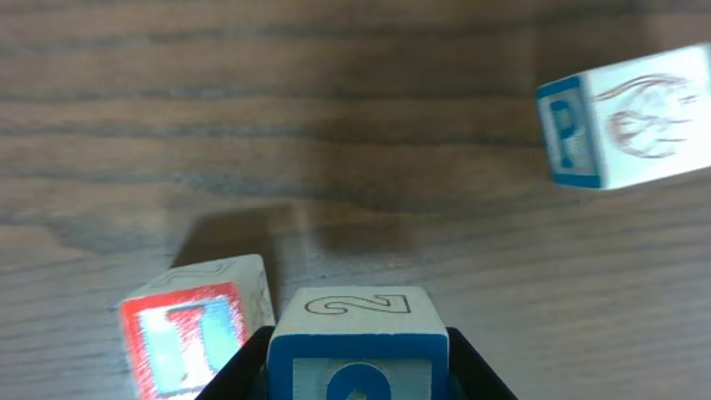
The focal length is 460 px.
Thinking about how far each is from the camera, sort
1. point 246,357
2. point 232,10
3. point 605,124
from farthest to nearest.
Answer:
point 232,10 > point 605,124 > point 246,357

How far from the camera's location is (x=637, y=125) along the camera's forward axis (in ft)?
0.352

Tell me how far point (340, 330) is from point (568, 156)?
3.35 inches

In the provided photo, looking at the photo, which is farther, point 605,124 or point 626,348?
point 626,348

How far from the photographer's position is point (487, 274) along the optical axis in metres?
0.141

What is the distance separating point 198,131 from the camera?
0.445 feet

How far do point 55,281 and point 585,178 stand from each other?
0.157 m

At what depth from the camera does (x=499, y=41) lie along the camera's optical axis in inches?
5.29

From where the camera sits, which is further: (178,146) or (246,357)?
(178,146)

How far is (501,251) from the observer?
14.0 cm

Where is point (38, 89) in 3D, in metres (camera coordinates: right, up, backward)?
(-0.095, 0.033, -0.134)

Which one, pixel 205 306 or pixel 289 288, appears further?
pixel 289 288

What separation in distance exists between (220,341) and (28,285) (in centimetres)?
7.5

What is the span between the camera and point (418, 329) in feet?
0.249

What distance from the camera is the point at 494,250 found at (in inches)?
5.51

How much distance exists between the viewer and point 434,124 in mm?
136

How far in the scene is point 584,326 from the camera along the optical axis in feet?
0.467

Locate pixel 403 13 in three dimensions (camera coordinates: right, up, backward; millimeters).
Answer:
(14, 55, -133)

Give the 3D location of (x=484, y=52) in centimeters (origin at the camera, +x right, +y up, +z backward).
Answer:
(3.8, 4.4, -13.5)

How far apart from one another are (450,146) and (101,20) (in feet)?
0.362

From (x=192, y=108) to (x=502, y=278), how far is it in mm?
107

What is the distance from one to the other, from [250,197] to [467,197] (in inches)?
2.59

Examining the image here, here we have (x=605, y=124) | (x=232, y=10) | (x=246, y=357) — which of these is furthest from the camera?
(x=232, y=10)
